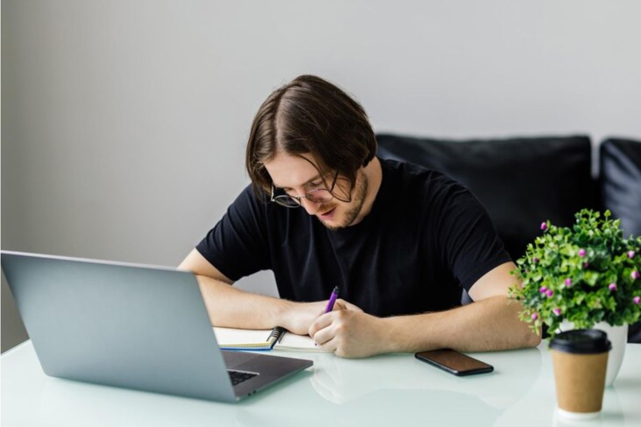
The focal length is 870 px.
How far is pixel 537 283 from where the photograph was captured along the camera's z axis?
1309mm

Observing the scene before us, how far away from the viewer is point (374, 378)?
143cm

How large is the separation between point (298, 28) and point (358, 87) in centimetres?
27

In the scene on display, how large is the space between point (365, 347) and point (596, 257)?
1.48 ft

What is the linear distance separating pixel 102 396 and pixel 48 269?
218mm

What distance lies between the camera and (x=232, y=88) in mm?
2787

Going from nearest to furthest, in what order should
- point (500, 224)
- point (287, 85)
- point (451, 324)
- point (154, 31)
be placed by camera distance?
point (451, 324), point (287, 85), point (500, 224), point (154, 31)

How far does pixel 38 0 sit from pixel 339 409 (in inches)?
81.5

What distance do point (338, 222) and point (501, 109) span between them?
93 centimetres

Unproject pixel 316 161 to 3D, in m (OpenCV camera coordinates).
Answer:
(-0.01, -0.11, 1.77)

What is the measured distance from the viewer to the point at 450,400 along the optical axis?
4.32 ft

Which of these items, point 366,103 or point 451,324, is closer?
point 451,324

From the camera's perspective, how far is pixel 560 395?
1230mm

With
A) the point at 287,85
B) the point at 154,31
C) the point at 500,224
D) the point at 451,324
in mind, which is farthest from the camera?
the point at 154,31

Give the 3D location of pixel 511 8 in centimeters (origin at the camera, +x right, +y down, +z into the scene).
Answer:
(57, -61, 257)

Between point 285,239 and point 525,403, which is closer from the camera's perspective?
point 525,403

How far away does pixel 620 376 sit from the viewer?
142cm

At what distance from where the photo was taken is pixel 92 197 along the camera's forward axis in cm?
293

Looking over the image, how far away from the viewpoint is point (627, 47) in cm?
252

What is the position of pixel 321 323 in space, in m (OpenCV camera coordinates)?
(0.00, 0.20, 1.56)

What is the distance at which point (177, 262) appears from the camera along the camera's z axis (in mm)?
2900

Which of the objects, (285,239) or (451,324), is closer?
(451,324)

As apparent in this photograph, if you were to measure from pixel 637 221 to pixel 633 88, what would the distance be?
1.54 feet
